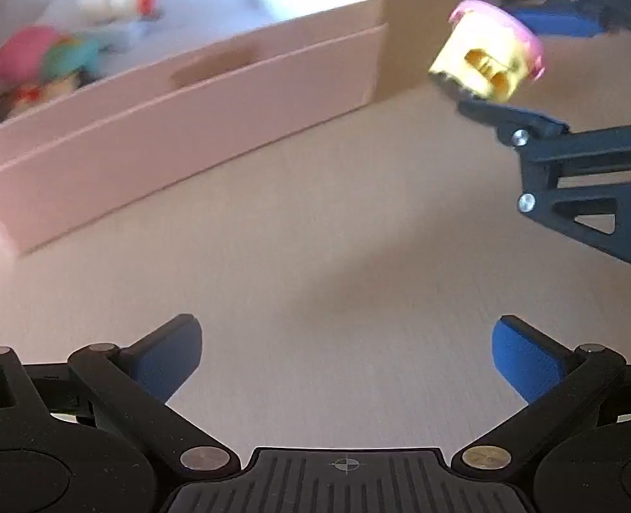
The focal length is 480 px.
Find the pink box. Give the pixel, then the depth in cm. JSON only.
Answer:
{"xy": [165, 114], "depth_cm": 18.1}

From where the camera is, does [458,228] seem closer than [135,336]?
No

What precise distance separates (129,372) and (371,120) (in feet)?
0.642

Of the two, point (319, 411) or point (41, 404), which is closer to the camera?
point (41, 404)

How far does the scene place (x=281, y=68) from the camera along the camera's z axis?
0.647 feet

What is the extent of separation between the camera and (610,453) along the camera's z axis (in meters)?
0.057

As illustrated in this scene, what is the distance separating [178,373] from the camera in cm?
11.9

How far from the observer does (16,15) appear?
0.826 feet

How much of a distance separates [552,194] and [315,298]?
0.348 feet

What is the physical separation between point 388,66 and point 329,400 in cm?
20.4

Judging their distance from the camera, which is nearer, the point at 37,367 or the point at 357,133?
the point at 37,367

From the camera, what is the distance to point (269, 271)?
199 mm

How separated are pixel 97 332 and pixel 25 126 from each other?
8.4cm

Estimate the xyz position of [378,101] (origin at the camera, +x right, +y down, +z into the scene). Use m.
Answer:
(0.035, -0.087, 0.259)

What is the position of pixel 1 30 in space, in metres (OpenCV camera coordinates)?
(-0.220, -0.146, 0.250)

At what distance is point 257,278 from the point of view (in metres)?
0.197

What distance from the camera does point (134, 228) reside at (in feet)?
0.667

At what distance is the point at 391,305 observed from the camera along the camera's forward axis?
19.5 cm

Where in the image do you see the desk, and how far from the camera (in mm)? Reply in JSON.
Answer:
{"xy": [318, 229], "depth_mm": 211}
